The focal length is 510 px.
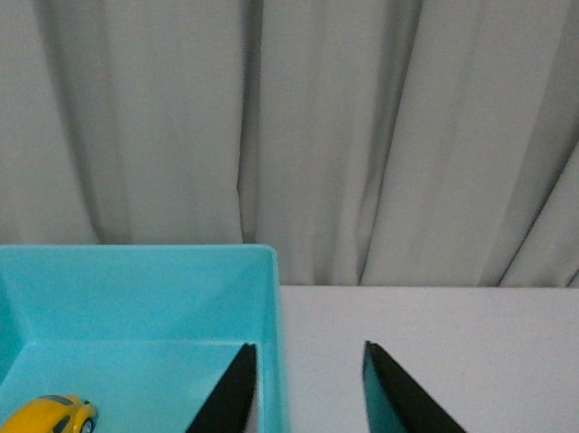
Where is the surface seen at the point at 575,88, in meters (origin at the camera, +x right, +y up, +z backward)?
(0.241, 0.107, -0.444)

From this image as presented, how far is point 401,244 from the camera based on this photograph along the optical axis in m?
0.518

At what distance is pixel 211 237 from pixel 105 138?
138 mm

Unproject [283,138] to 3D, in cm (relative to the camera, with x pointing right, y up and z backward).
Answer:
(-0.6, 6.8, -44.6)

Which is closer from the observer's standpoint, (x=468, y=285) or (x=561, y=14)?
(x=561, y=14)

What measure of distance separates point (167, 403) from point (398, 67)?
0.336 m

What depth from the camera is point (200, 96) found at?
41.9cm

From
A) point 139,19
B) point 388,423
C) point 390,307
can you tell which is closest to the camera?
point 388,423

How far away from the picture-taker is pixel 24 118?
1.378 ft

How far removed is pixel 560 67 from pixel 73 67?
40.3 cm

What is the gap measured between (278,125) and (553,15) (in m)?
0.224

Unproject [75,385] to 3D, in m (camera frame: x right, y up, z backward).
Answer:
(-0.181, -0.143, -0.407)

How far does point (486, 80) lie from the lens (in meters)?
0.422

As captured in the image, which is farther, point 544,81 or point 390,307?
point 390,307

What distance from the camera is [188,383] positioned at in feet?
1.363

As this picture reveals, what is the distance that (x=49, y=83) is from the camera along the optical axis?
1.324 ft

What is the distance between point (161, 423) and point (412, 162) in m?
0.307

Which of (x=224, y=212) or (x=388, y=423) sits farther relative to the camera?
(x=224, y=212)

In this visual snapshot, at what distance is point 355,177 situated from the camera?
1.561 ft

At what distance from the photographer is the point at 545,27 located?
40.4 centimetres

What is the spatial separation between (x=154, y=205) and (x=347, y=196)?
183 mm

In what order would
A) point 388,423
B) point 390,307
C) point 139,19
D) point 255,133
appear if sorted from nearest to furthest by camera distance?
point 388,423 < point 139,19 < point 255,133 < point 390,307

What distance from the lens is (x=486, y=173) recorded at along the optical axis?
1.547ft
